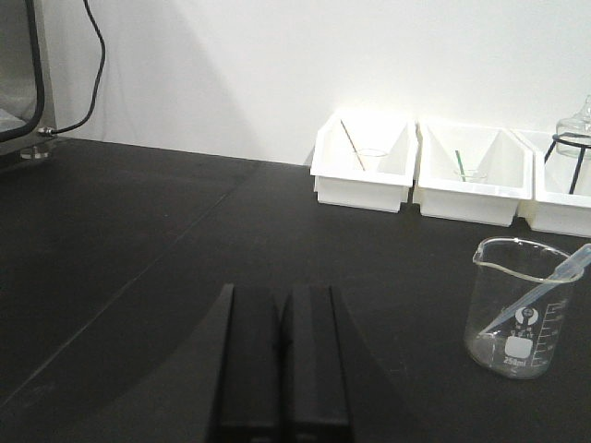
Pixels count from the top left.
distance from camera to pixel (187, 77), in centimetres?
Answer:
92.7 cm.
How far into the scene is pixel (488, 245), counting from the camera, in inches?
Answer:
Depth: 15.5 in.
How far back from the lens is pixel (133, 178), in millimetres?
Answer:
Pixel (133, 178) sits about 799 mm away.
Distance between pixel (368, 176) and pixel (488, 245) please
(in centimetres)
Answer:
That's roughly 30.6 cm.
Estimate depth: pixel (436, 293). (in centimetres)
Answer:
It's 49.9 cm away.
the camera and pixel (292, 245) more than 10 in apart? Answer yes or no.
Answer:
yes
